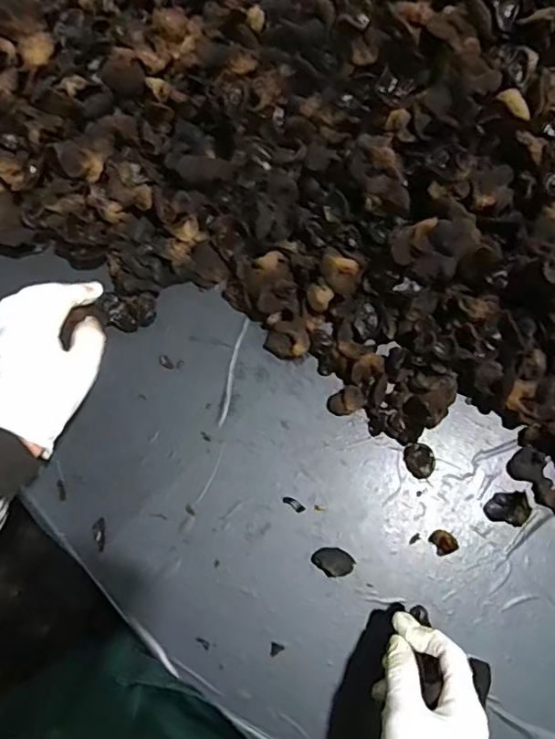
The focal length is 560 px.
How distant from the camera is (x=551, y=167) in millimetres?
445

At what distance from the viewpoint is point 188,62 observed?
518 millimetres

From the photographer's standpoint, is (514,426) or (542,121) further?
(514,426)

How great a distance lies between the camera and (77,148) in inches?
21.05

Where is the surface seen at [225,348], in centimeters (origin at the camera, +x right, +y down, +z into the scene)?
(-5.0, -2.1, 54.7)

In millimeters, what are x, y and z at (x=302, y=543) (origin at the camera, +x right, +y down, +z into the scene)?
(22, 154, 500)

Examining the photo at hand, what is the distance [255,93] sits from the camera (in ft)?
1.599

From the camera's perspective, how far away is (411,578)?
495 mm

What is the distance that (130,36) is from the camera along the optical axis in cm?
54.1

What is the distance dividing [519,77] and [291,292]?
247 millimetres

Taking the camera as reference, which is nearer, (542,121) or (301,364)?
(542,121)

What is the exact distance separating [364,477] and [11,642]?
62.5cm

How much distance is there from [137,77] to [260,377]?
0.316m

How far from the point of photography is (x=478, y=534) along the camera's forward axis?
0.501 m

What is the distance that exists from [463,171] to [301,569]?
1.190ft

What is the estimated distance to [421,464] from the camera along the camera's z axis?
1.685 ft

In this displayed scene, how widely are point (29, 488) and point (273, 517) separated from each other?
22.4 cm

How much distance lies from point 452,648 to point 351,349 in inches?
9.96

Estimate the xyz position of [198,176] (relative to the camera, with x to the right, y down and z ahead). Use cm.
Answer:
(-7.5, -18.3, 53.6)

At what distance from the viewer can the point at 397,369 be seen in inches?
20.34

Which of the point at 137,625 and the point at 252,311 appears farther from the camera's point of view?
the point at 252,311
